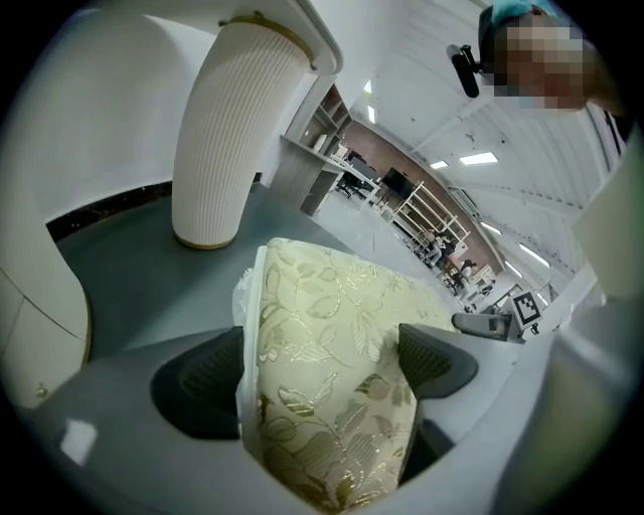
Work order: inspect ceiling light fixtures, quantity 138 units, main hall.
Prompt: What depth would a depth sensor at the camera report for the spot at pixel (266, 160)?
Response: The camera is 1.05 meters from the spot at pixel (266, 160).

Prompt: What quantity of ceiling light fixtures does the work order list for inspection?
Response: The work order lists 138 units.

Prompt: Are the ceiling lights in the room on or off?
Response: The ceiling lights are on.

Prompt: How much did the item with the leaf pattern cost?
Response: The photo doesn't show its price, so I can't tell.

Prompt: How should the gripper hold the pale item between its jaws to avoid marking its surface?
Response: Gently, by its sides, without squeezing hard.

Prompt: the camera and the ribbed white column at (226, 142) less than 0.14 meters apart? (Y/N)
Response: N.

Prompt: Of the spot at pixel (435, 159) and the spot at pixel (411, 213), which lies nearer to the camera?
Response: Should be the spot at pixel (435, 159).

